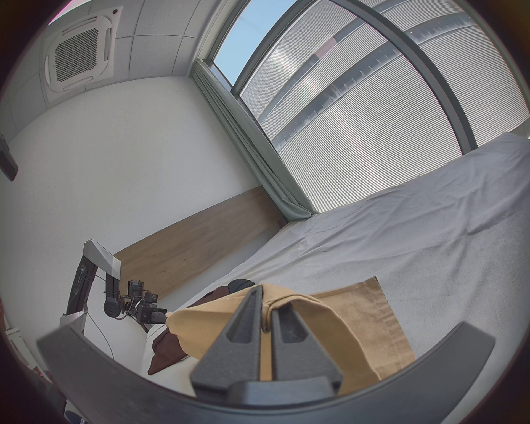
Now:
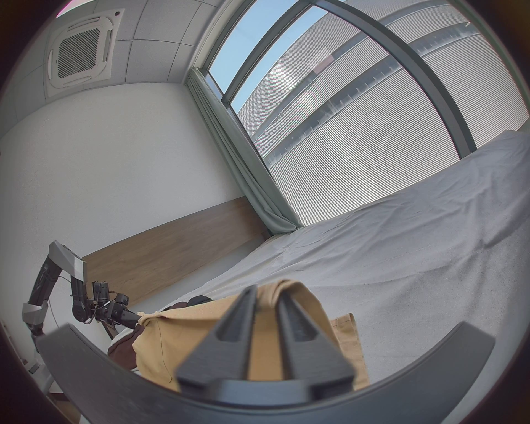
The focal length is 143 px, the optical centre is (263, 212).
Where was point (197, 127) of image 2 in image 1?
[208, 119]
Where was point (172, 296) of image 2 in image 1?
[205, 282]
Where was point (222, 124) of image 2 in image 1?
[235, 116]
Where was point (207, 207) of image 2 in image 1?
[226, 198]
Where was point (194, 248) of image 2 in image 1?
[219, 237]
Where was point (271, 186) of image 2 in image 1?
[286, 175]
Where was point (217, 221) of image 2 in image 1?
[238, 210]
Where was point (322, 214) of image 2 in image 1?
[335, 201]
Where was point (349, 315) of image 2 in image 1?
[374, 277]
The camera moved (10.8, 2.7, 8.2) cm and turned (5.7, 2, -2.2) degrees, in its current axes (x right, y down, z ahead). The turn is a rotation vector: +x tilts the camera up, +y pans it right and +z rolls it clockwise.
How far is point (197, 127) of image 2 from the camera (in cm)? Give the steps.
Match in image 1: (208, 119)
Lens distortion: too large to triangulate
Depth by eye ≈ 135.5 cm
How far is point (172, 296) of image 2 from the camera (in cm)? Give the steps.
Match in image 1: (205, 282)
Lens distortion: too large to triangulate
Depth by eye ≈ 73.7 cm
